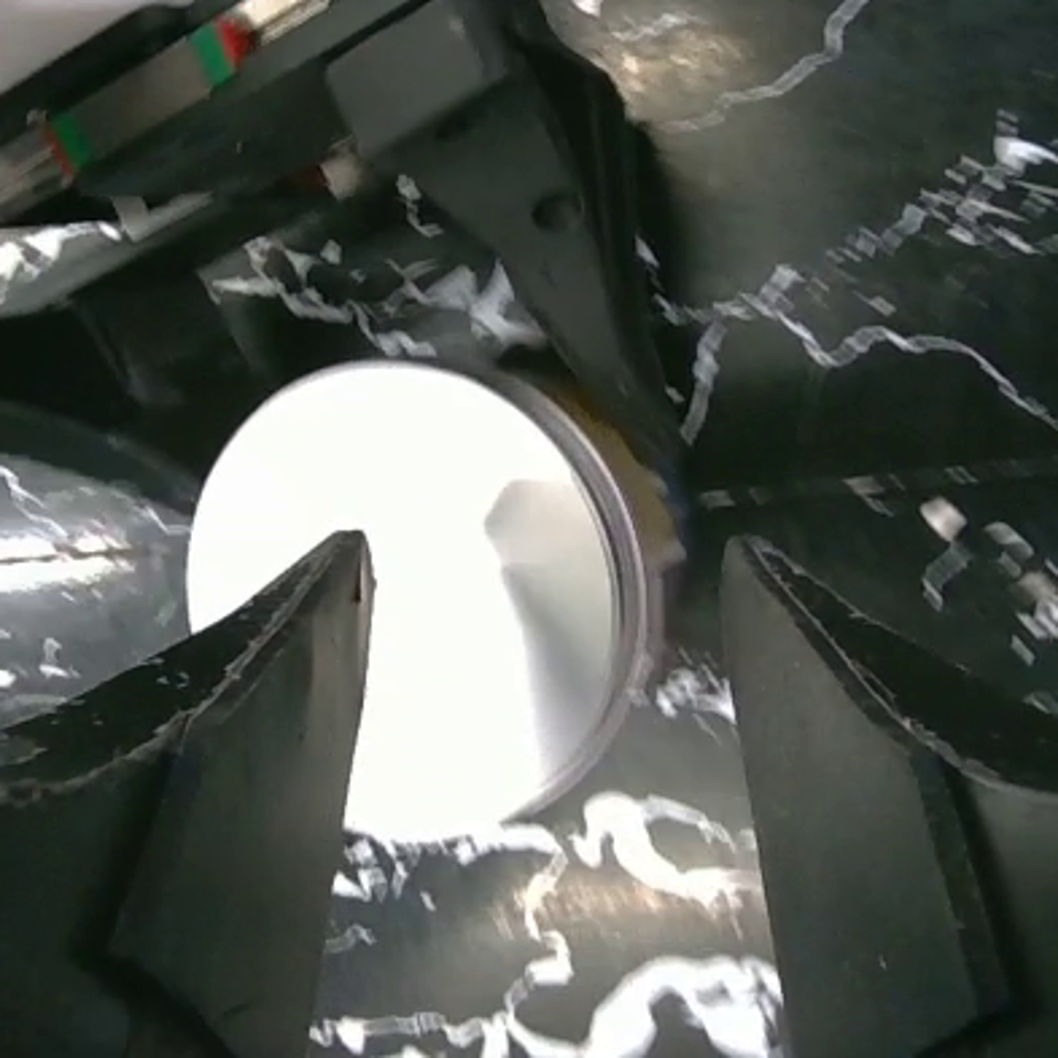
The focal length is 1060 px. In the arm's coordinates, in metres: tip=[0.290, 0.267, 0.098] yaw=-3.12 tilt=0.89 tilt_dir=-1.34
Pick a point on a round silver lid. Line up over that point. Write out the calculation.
Round silver lid: at (502, 655)
Where the gripper would land: (578, 542)
Gap right in the image ≈ -0.013 m
Gap up in the image ≈ -0.020 m
Image right, in the arm's axes = (cos(yaw), sin(yaw)) = (cos(-3.12), sin(-3.12)) = (-1.000, -0.022)
Image up, in the arm's axes = (-sin(yaw), cos(yaw)) = (0.022, -1.000)
Move = gap right * image right + gap up * image up = -0.013 * (-1.000, -0.022) + (-0.020) * (0.022, -1.000) = (0.013, 0.020) m
Goal = tip + move = (0.290, 0.267) + (0.013, 0.020) = (0.303, 0.287) m
Length of the move = sqrt(0.013^2 + 0.020^2) = 0.024 m
Lined up to begin with (within 0.02 m)? 0.024 >= 0.02, so no
